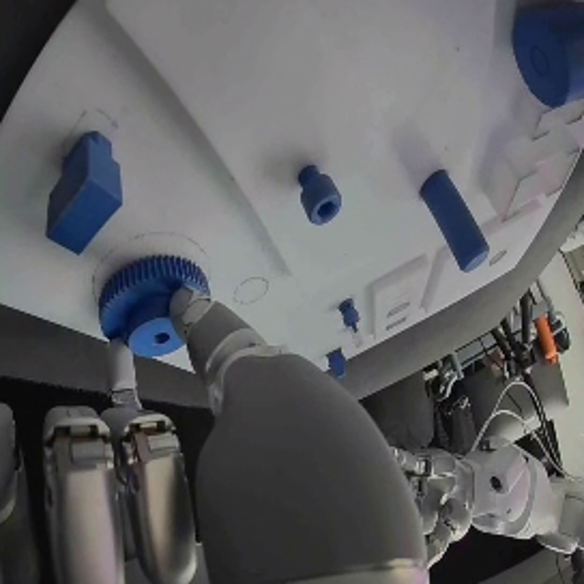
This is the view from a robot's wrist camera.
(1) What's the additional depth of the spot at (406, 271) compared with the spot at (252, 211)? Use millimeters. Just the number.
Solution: 102
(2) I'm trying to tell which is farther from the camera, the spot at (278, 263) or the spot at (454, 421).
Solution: spot at (454, 421)
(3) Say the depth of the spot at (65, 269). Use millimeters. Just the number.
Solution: 98
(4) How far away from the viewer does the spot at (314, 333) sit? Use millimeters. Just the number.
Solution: 267
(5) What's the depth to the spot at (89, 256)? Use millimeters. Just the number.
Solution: 101
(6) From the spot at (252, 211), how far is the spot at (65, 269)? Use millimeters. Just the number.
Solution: 84
